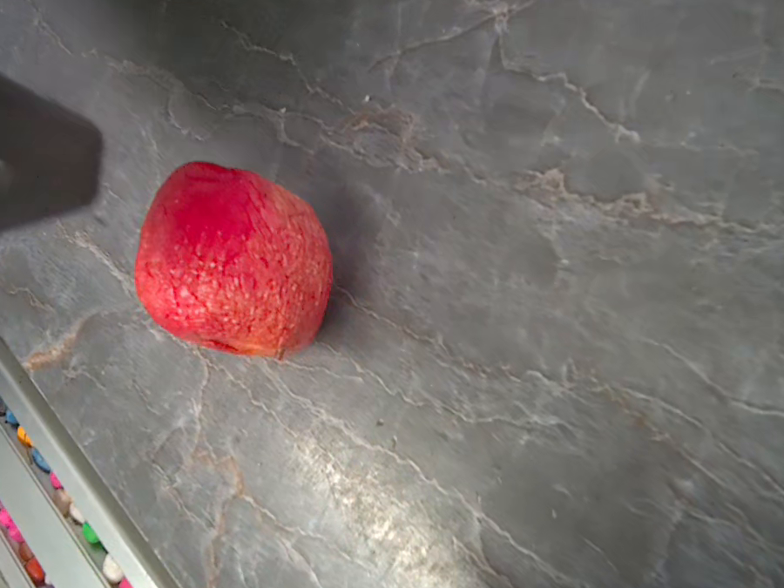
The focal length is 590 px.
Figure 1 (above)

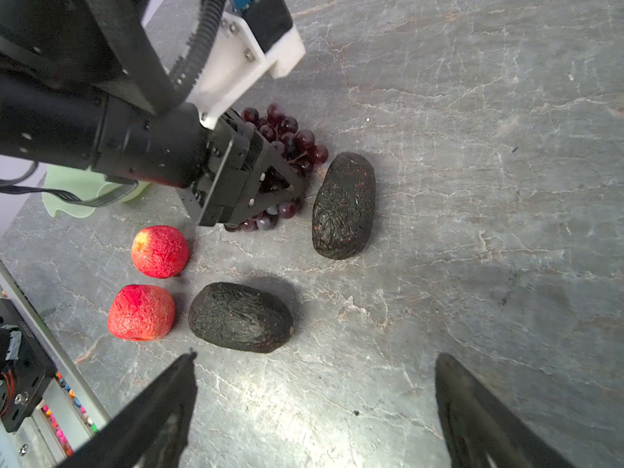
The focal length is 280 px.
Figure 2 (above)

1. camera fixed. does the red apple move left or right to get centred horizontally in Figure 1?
right
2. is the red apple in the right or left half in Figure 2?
left
